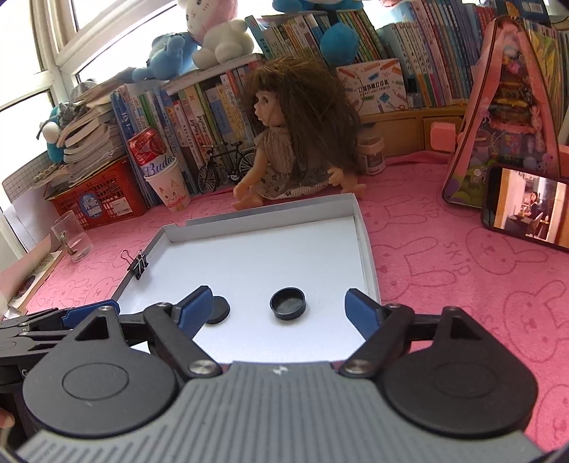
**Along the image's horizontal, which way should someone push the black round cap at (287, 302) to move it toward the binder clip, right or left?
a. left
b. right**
a

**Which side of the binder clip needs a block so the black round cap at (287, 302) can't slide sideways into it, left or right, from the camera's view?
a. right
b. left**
a

